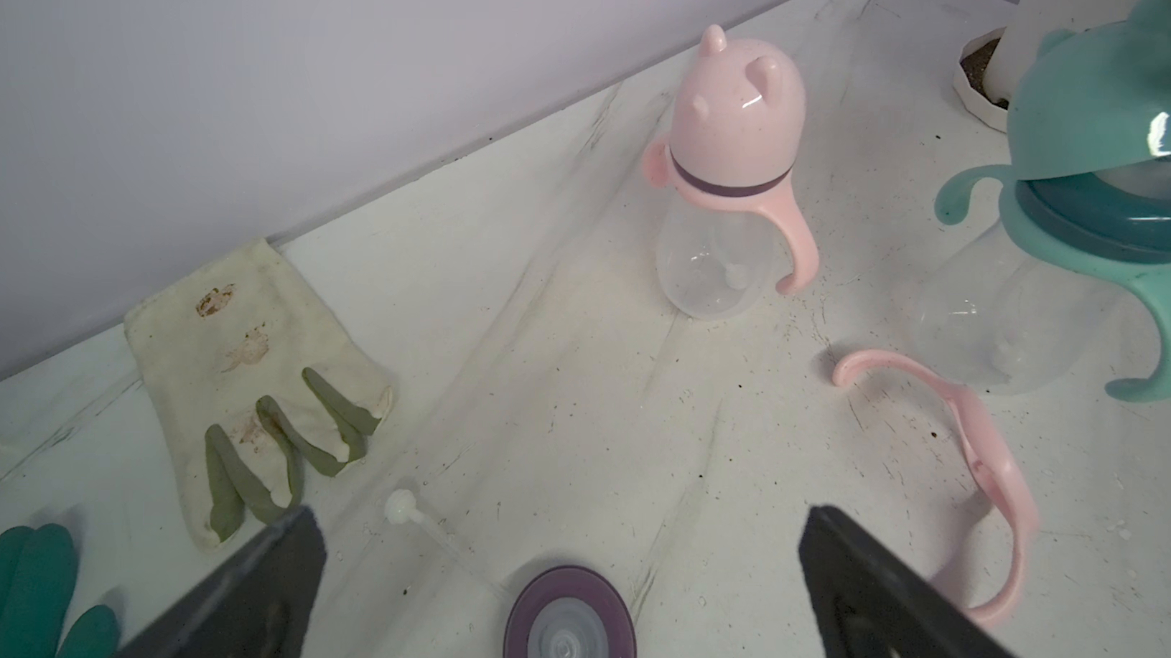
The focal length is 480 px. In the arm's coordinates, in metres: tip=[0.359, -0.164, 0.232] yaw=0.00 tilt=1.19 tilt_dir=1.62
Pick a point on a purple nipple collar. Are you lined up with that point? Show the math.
Purple nipple collar: at (571, 633)
Where the gripper would land, going straight down: (622, 643)
Error right in the picture ≈ -0.025 m
Error up in the picture ≈ 0.003 m
Picture right, in the arm's axes = (cos(yaw), sin(yaw)) = (cos(0.00), sin(0.00)) = (1.000, 0.000)
Picture up, in the arm's axes = (-sin(yaw), cos(yaw)) = (0.000, 1.000)
Move = error right × picture right + error up × picture up = -0.025 × (1.000, 0.000) + 0.003 × (0.000, 1.000) = (-0.025, 0.003) m
Target = tip + move = (0.359, -0.164) + (-0.025, 0.003) = (0.334, -0.161) m
Length of the move = √((-0.025)² + 0.003²) = 0.025 m
Lined up (within 0.02 m)? 0.025 ≥ 0.02, so no
